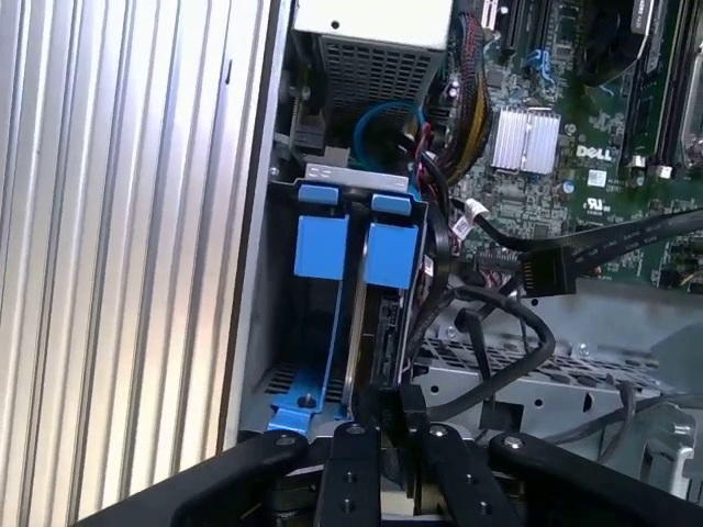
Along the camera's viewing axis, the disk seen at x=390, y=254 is 7.3in out.
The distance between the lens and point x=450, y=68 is 11.9in.
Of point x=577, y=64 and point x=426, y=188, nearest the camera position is point x=426, y=188.
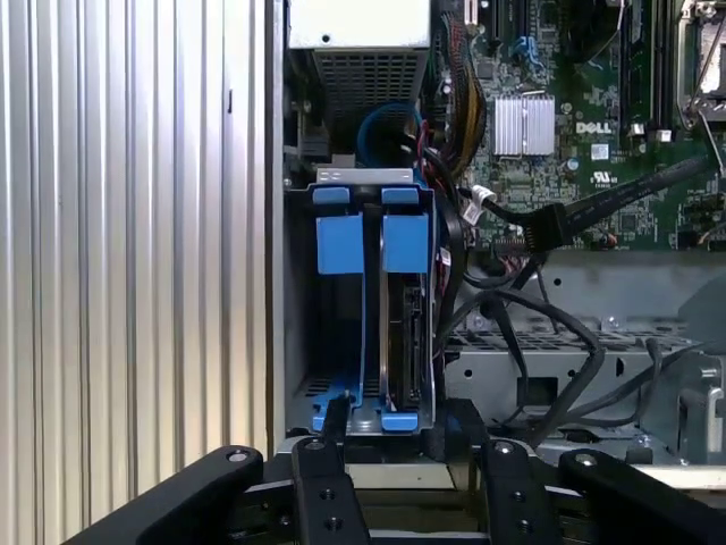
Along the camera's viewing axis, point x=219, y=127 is 14.2in out.
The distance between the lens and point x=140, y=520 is 3.3in.
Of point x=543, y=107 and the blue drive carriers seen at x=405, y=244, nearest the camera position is the blue drive carriers seen at x=405, y=244.
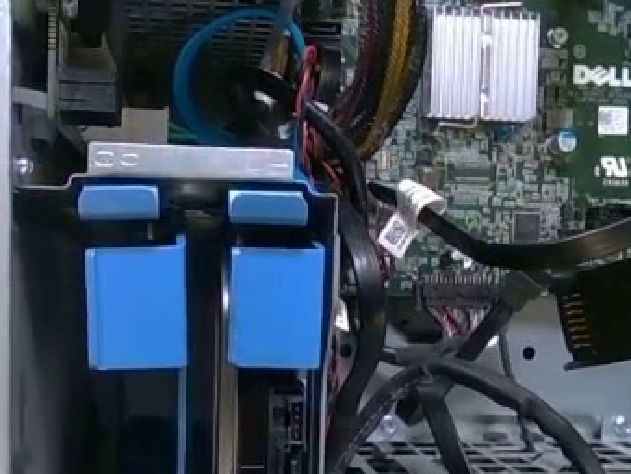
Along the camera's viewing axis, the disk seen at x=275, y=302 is 6.2in out.
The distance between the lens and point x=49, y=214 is 6.2in.
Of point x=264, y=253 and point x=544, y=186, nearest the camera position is point x=264, y=253.
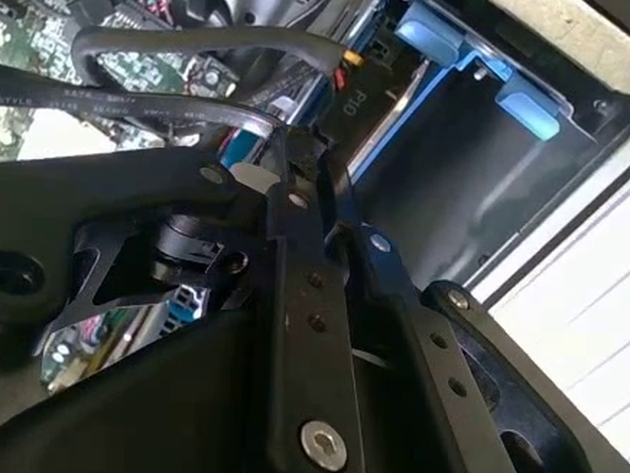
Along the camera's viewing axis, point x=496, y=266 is 6.3in out.
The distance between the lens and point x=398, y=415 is 3.3in.
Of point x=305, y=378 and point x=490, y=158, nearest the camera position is point x=305, y=378.
